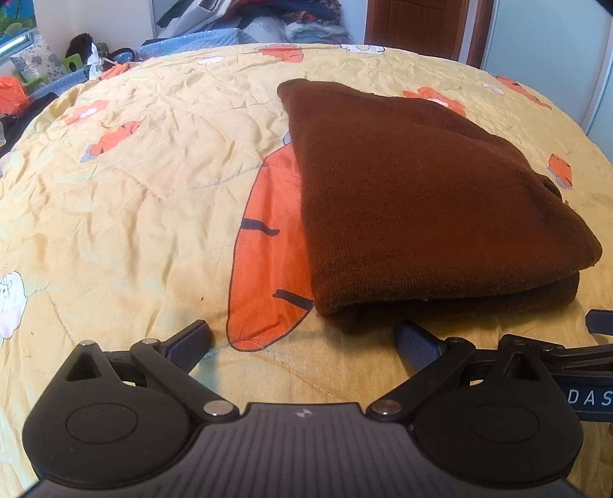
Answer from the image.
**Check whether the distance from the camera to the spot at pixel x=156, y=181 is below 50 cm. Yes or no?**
Yes.

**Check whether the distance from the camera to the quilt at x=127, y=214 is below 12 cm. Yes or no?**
No.

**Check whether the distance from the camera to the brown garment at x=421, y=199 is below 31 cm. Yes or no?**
Yes.

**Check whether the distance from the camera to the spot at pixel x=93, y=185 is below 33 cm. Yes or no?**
Yes.

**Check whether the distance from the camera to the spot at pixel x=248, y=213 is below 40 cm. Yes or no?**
Yes.

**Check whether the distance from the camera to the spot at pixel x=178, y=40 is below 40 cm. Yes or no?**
No.

